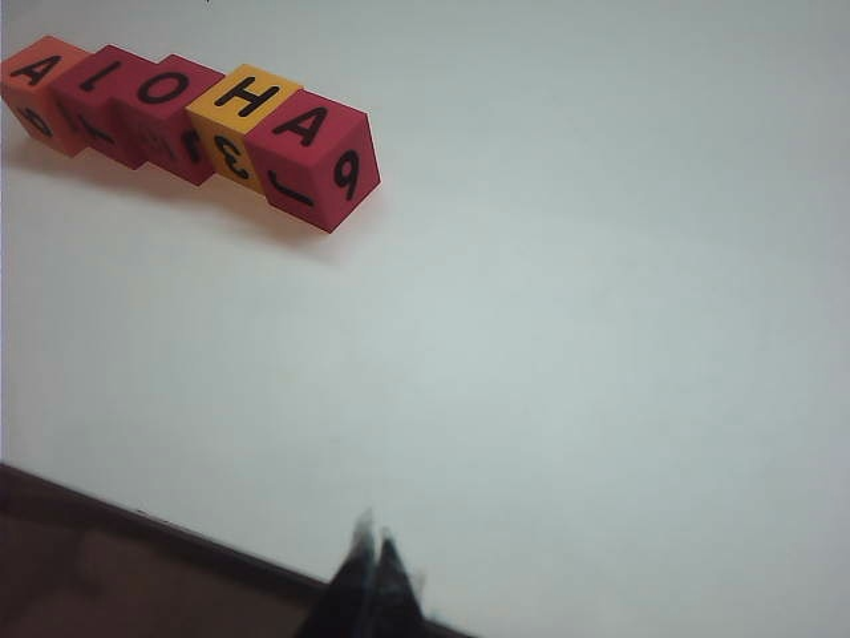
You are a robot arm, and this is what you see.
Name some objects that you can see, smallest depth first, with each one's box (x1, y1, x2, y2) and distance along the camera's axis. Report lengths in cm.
1. red letter block: [244, 89, 380, 233], 32.0 cm
2. yellow letter block: [186, 65, 301, 193], 34.8 cm
3. red letter block: [118, 54, 224, 185], 35.7 cm
4. red letter block: [52, 45, 147, 169], 37.1 cm
5. red letter block: [1, 36, 89, 157], 38.6 cm

